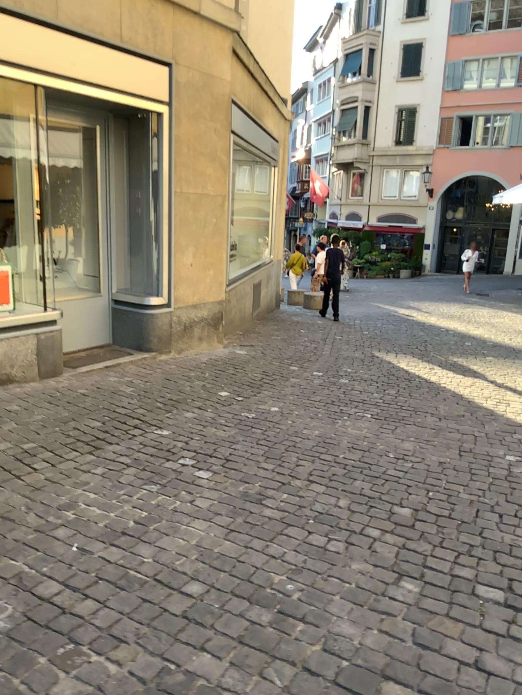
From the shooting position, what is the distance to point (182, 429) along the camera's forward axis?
3873 mm

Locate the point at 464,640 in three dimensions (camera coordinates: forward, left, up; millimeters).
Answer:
(1967, -699, -1028)

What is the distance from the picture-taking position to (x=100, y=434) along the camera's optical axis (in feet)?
12.0

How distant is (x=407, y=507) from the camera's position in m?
2.95

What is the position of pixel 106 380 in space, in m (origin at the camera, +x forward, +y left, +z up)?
(4.86, 1.30, -0.34)

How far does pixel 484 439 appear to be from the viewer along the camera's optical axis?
4.09 metres

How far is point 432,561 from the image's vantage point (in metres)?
2.45

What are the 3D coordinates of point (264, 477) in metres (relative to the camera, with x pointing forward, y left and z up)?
(3.20, -0.02, -0.77)

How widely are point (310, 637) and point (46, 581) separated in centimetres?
99

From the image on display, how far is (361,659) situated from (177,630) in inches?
24.1

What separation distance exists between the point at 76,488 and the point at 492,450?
2.68 m

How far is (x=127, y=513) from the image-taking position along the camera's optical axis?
268 centimetres

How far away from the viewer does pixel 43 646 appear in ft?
5.95

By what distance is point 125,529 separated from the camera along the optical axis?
254cm

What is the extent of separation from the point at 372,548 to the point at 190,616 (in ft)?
2.97

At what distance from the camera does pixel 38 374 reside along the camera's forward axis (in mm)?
4805

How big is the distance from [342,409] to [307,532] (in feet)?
6.62

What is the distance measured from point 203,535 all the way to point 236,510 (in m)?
0.29
